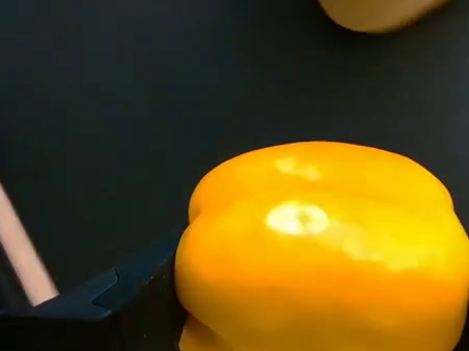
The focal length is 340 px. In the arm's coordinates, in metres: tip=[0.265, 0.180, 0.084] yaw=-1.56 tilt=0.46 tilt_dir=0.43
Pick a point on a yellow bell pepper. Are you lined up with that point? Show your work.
Yellow bell pepper: at (323, 269)
Spot straight below the gripper: (315, 245)
Offset right in the image ≈ 0.006 m
Offset up in the image ≈ 0.000 m
Image right, in the arm's axes = (cos(yaw), sin(yaw)) = (cos(-1.56), sin(-1.56)) = (0.011, -1.000)
Image up, in the arm's axes = (-sin(yaw), cos(yaw)) = (1.000, 0.011)
Move = offset right × image right + offset up × image up = 0.006 × (0.011, -1.000) + 0.000 × (1.000, 0.011) = (0.000, -0.006) m
Target = tip + move = (0.265, 0.180) + (0.000, -0.006) = (0.265, 0.174) m
Distance to move = √(0.000² + (-0.006)²) = 0.006 m
Lined up (within 0.02 m)? 0.006 < 0.02, so yes
